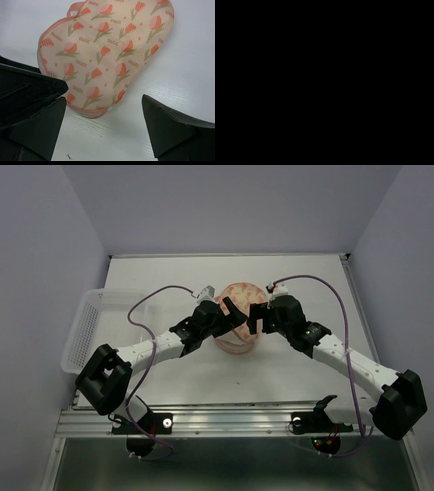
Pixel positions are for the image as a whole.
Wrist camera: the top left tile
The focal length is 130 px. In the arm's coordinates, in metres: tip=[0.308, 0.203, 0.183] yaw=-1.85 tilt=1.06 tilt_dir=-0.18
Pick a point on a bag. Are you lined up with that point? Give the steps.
Bag: at (107, 54)
Where the gripper would land, going straight down: (116, 101)
Offset right in the image ≈ -0.013 m
Offset up in the image ≈ 0.094 m
Image right, in the arm's axes = (cos(yaw), sin(yaw)) = (cos(-1.85), sin(-1.85)) = (-0.276, -0.961)
Image up, in the arm's axes = (-sin(yaw), cos(yaw)) = (0.961, -0.276)
Move = offset right * image right + offset up * image up = -0.013 * (-0.276, -0.961) + 0.094 * (0.961, -0.276) = (0.094, -0.013) m
Target = tip + move = (0.308, 0.203) + (0.094, -0.013) = (0.402, 0.190) m
Length of the move = sqrt(0.094^2 + (-0.013)^2) = 0.095 m
Lined up (within 0.02 m)? 0.095 >= 0.02, so no
